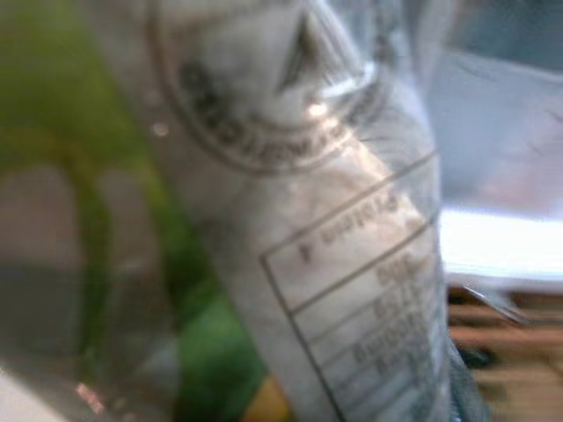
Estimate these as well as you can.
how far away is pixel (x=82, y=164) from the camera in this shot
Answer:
6.9 centimeters.
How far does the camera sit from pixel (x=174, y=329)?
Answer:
6.2 centimeters.
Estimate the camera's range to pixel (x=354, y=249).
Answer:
5.9 centimeters.
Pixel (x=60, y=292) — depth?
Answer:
7.5 centimeters.
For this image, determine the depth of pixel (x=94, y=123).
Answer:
6.7 centimeters.
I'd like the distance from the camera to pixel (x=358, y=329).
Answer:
5.9 centimeters.
